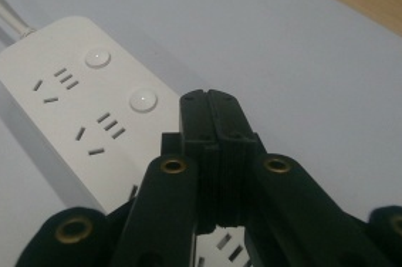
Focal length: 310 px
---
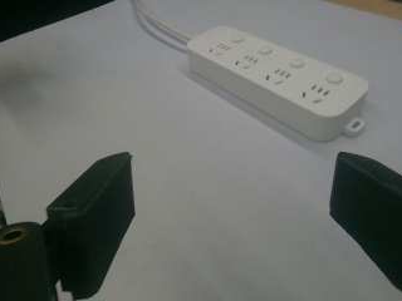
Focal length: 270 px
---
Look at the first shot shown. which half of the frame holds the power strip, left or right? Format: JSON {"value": "left"}
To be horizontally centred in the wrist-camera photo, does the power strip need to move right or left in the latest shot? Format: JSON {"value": "left"}
